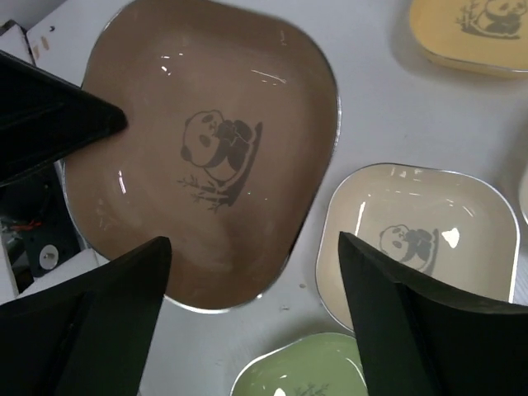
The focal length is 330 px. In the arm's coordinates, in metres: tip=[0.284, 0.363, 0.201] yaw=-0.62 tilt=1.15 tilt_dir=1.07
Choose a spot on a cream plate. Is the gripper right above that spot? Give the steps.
Cream plate: at (444, 223)
Going straight down, the gripper lands at: (267, 247)
Gap right in the image ≈ 0.121 m
Gap up in the image ≈ 0.031 m
Image right, in the arm's axes = (cos(yaw), sin(yaw)) = (cos(-0.62), sin(-0.62)) = (0.814, -0.581)
Image up, in the arm's axes = (-sin(yaw), cos(yaw)) = (0.581, 0.814)
Move = gap right × image right + gap up × image up = 0.121 × (0.814, -0.581) + 0.031 × (0.581, 0.814) = (0.117, -0.045) m
New position = tip + move = (0.284, 0.363) + (0.117, -0.045) = (0.401, 0.318) m
Length of the move = √(0.117² + (-0.045)²) = 0.125 m
Lined up (within 0.02 m)? 0.125 ≥ 0.02, so no
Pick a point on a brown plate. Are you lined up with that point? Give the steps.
Brown plate: at (224, 90)
Going straight down, the gripper lands at: (267, 247)
Gap right in the image ≈ -0.018 m
Gap up in the image ≈ 0.088 m
Image right, in the arm's axes = (cos(yaw), sin(yaw)) = (cos(-0.62), sin(-0.62)) = (0.814, -0.581)
Image up, in the arm's axes = (-sin(yaw), cos(yaw)) = (0.581, 0.814)
Move = gap right × image right + gap up × image up = -0.018 × (0.814, -0.581) + 0.088 × (0.581, 0.814) = (0.036, 0.082) m
New position = tip + move = (0.284, 0.363) + (0.036, 0.082) = (0.320, 0.445) m
Length of the move = √(0.036² + 0.082²) = 0.090 m
Lined up (within 0.02 m)? 0.090 ≥ 0.02, so no
